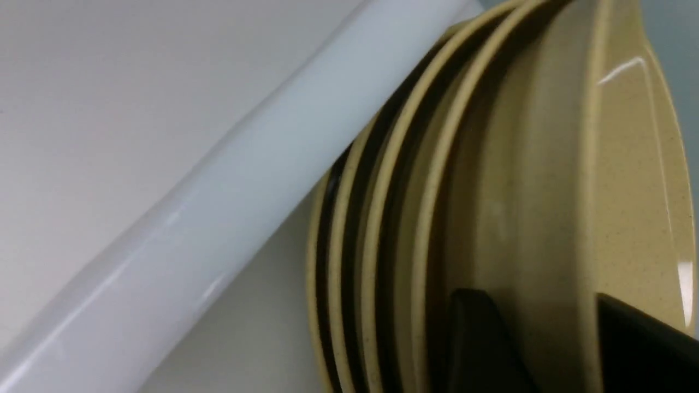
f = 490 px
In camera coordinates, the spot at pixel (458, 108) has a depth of 12 centimetres.
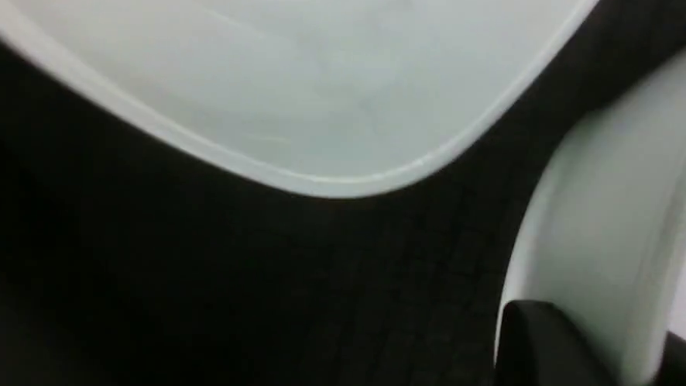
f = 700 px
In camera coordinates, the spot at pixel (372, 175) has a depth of 16 centimetres.
